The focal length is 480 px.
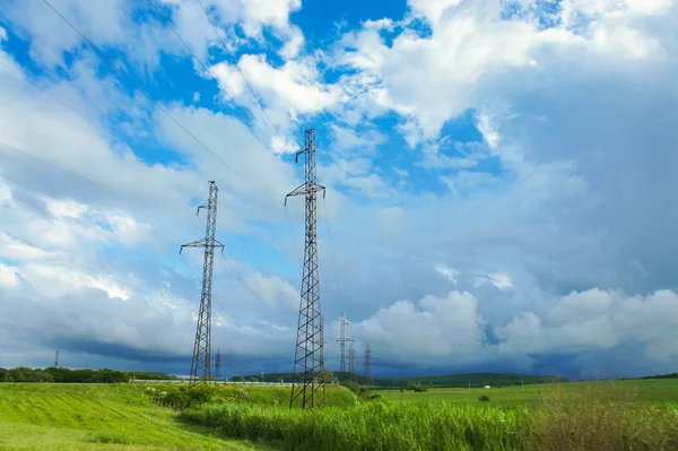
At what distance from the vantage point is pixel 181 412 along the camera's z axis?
46750mm

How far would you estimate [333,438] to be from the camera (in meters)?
23.2

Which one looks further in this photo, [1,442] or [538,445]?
[1,442]

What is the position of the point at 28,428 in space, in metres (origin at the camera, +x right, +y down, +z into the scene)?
(-17.18, 11.27, 26.77)

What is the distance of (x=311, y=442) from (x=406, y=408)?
248 inches

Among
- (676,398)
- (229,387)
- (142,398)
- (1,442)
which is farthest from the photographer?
(229,387)

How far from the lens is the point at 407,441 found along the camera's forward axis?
17.7 meters

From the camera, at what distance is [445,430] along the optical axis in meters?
17.6

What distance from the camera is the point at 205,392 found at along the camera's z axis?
50.5m

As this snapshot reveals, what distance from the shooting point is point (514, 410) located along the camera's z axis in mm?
17844

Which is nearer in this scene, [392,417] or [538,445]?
[538,445]

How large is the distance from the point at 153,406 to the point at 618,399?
50209 mm

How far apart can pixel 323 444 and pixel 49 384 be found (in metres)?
49.8

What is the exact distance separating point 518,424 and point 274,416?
19714mm

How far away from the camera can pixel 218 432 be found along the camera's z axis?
35.2 m

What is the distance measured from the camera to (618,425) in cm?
1155

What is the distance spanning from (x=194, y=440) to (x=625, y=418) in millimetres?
23123

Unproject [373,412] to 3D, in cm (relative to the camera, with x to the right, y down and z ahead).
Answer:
(165, 893, 2316)

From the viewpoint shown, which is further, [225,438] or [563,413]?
[225,438]

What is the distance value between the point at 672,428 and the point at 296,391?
66799 millimetres

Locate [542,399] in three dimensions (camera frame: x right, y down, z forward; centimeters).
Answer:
(545, 465, 1292)

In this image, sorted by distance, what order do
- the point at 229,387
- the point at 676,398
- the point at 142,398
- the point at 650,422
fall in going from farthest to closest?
the point at 229,387, the point at 142,398, the point at 676,398, the point at 650,422

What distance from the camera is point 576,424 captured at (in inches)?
464
